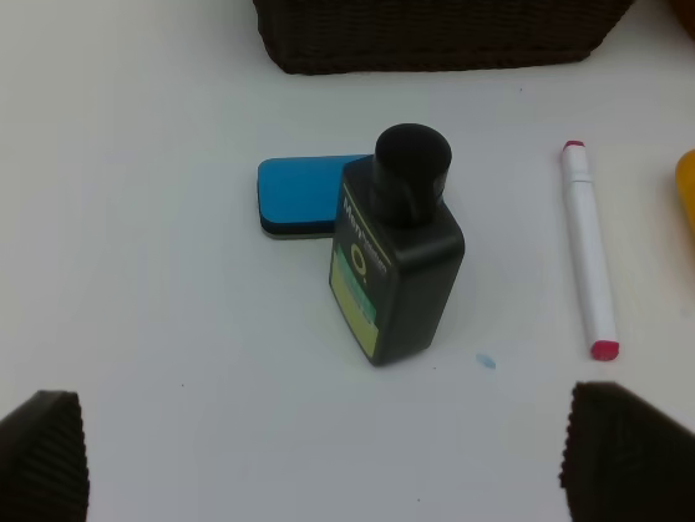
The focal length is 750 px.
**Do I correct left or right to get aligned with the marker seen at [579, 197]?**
Right

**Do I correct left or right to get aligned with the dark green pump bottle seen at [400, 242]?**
Right

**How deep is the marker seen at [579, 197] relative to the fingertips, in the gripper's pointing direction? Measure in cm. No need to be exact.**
33 centimetres

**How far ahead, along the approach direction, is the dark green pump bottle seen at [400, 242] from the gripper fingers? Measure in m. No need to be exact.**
0.19 metres

